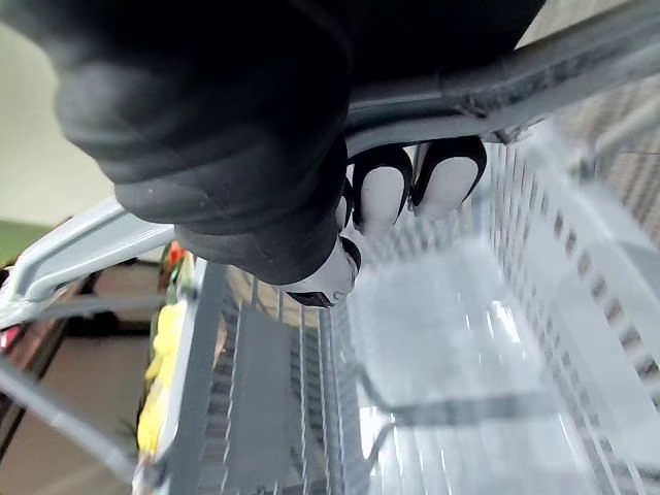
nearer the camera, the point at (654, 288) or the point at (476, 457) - the point at (654, 288)
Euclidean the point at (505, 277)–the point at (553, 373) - 4.0 inches
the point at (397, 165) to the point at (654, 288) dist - 5.4 inches
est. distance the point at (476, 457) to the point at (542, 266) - 7.3 inches
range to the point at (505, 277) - 13.3 inches
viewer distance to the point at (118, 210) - 4.3 inches
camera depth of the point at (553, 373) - 11.2 inches
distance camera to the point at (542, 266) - 9.6 inches
